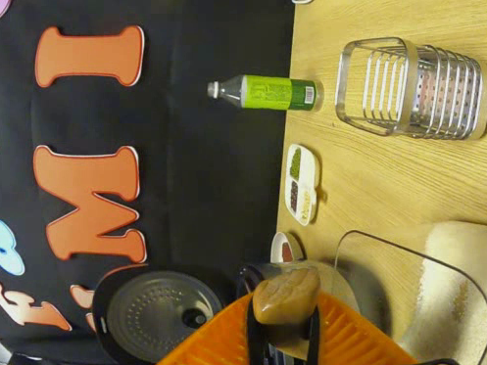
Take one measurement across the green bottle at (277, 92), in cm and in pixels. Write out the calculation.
Actual size ≈ 19.7 cm
Edge pixels: (208, 89), (316, 94)
Size in pixels = √((316 - 208)² + (94 - 89)²) = 108 px
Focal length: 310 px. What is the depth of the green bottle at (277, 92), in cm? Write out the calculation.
Depth = focal length · actual size / size in pixels = 310 · 19.7 / 108 = 56.5 cm
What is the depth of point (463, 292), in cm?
20.8
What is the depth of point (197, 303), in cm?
45.3
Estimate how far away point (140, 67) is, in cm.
69.3
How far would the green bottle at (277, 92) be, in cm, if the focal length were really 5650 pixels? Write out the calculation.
Depth = focal length · actual size / size in pixels = 5650 · 19.7 / 108 = 1030.6 cm
